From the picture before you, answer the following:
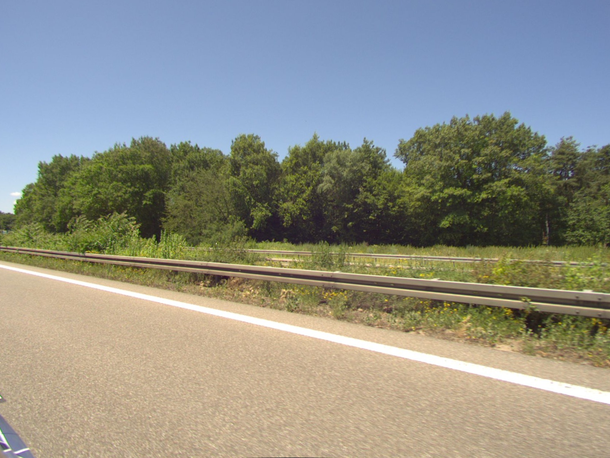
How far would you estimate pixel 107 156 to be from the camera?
64455 mm

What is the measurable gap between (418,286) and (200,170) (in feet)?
178

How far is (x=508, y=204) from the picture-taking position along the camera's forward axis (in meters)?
52.7

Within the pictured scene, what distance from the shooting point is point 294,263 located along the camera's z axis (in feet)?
31.4

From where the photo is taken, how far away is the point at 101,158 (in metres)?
64.4

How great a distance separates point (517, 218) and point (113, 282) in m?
48.7

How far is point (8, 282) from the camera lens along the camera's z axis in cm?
1136

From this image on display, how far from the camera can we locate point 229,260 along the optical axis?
34.6 ft

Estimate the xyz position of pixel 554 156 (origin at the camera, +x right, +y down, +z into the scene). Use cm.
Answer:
(3716, -1048, 5800)

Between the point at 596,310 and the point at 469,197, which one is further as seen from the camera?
the point at 469,197

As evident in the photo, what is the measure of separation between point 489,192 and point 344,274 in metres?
47.1

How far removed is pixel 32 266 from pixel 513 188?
48696 mm

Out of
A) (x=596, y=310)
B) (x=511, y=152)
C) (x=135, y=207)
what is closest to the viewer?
(x=596, y=310)

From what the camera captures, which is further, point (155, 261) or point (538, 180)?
point (538, 180)

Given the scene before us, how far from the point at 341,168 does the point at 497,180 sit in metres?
21.2

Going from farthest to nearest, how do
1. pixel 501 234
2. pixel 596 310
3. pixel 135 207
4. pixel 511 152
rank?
pixel 135 207 > pixel 501 234 > pixel 511 152 > pixel 596 310

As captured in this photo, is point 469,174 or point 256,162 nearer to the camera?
point 469,174

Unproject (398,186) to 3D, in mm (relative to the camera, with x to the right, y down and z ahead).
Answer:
(12924, -5758, 53277)

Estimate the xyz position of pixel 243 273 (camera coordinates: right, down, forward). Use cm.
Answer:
(-145, 100, 888)

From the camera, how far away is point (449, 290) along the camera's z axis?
5.86 m

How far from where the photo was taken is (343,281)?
23.4 ft

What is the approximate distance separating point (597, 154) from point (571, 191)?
19.5 feet

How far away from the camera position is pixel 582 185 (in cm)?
5676
